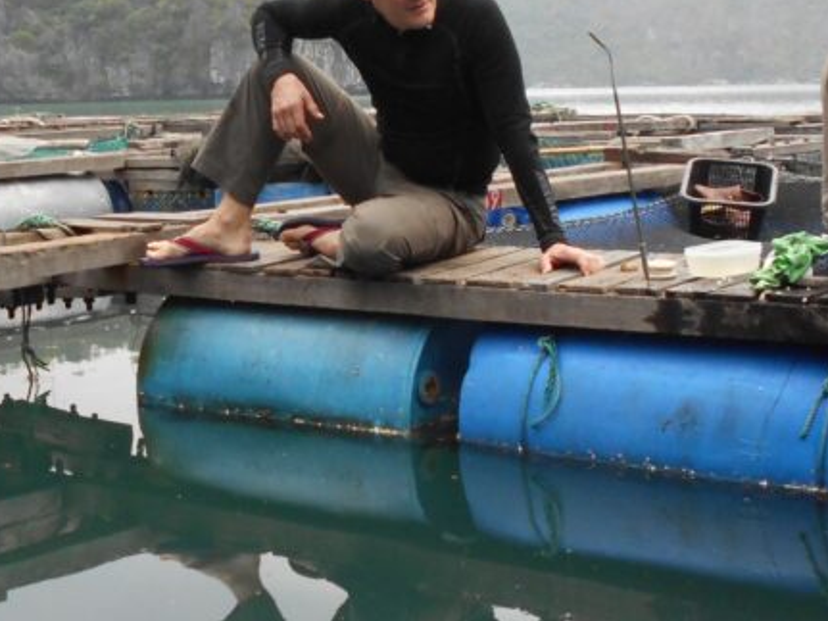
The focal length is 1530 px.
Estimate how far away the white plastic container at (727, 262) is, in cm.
562.5
